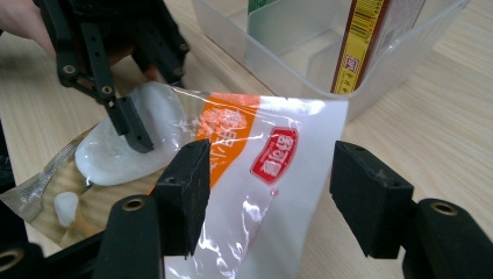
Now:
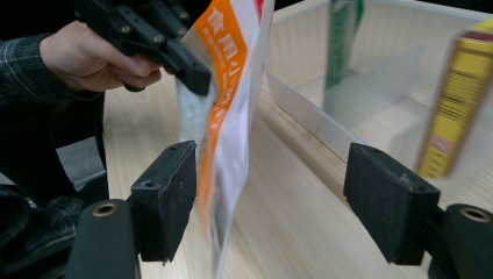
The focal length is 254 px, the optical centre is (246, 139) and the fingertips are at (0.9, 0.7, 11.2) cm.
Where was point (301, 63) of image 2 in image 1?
out of view
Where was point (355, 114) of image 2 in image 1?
[283, 45]
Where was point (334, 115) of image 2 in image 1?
[259, 39]
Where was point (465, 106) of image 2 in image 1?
[371, 21]
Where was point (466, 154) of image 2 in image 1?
[369, 71]
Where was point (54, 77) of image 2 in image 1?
out of view
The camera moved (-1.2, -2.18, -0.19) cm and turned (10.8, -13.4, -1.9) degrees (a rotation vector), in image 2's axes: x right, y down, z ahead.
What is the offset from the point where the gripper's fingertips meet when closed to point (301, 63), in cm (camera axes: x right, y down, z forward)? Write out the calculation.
Match in image 1: out of view, so can't triangulate
Depth by eye ≈ 33.5 cm
Right of the camera ≈ 7.4 cm
Down from the camera ≈ -10.1 cm
Offset = (right, down, depth) - fingertips = (7.4, -10.1, 33.5) - (0.9, 0.7, 11.2) = (6.5, -10.8, 22.3) cm
If I closed now, would that point be between the fingertips? no
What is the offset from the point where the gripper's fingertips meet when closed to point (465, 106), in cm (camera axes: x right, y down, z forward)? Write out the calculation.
Match in image 1: (371, 21)
Lens distortion: small
Without the rotation = (371, 21) rotated by (-10.8, 13.4, 1.9) degrees = (447, 67)
Parallax in y = 67 - 106 = -39 px
Pixels from centre = 67 - 139 = -72 px
Depth = (focal length · move down - pixels from centre · move ahead) / parallax = (254 · (-2.18) - (-72) · (-0.19)) / (-39) = (-553.72 - 13.68) / (-39) = -567.4 / (-39) = 14.5 cm
Right of the camera ≈ 12.7 cm
Down from the camera ≈ -1.9 cm
Offset = (right, down, depth) - fingertips = (12.7, -1.9, 14.5) - (0.9, 0.7, 11.2) = (11.8, -2.6, 3.3) cm
If I closed now, would that point be between the fingertips? no
